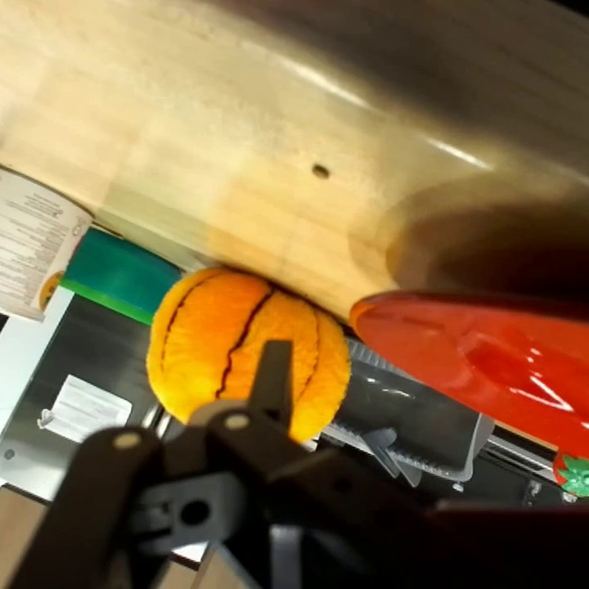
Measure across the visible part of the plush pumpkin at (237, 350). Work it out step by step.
Actual size ~ 12.9 cm
Edges: (150, 336), (349, 369)
Size in pixels = sqrt((349 - 150)**2 + (369 - 336)**2) = 202 px
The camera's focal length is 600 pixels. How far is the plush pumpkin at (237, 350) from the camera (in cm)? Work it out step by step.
Depth = focal length * actual size / size in pixels = 600 * 12.9 / 202 = 38.3 cm
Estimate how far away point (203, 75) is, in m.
0.14
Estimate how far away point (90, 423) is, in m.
2.94
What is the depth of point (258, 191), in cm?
20.8
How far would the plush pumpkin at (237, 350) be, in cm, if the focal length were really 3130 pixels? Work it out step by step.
Depth = focal length * actual size / size in pixels = 3130 * 12.9 / 202 = 199.9 cm
